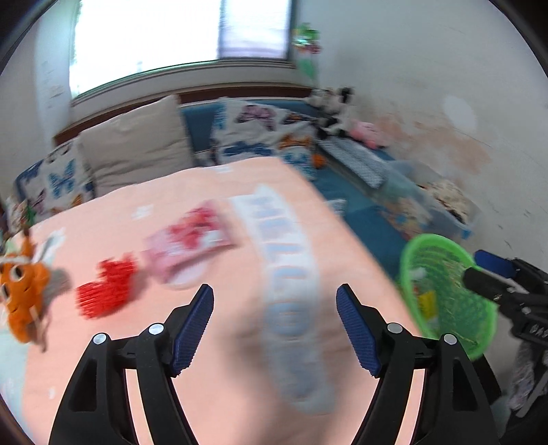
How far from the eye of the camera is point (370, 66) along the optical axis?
0.859 metres

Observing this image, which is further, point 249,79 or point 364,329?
point 249,79

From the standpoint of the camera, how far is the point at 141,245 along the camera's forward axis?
296 mm

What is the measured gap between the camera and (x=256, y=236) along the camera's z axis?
33.0cm

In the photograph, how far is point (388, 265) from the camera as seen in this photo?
0.672 metres

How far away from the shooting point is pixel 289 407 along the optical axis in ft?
0.516

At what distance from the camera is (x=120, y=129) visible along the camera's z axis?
2.450 ft

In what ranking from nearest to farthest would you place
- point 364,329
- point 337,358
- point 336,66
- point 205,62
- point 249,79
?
point 364,329 → point 337,358 → point 336,66 → point 205,62 → point 249,79

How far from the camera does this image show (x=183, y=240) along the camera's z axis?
256 millimetres

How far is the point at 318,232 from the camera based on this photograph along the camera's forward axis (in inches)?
13.46

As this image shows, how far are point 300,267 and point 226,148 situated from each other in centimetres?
92.3

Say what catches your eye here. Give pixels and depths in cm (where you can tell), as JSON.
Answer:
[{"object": "tabletop", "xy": [212, 376], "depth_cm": 17.6}, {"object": "orange plush toy", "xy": [20, 284]}, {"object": "red foam net", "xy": [106, 294]}, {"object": "pink snack packet", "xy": [192, 241], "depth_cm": 25.8}, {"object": "green perforated basket", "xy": [480, 328]}]

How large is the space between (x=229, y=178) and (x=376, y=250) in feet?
1.918

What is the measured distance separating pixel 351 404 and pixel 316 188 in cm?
95.0

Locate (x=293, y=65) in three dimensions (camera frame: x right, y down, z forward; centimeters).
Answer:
(18.4, -156.5, 151.2)

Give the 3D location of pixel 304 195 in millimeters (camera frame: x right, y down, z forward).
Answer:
(64, -75, 416)

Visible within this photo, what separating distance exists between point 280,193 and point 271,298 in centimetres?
23.1

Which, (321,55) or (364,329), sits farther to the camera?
(321,55)
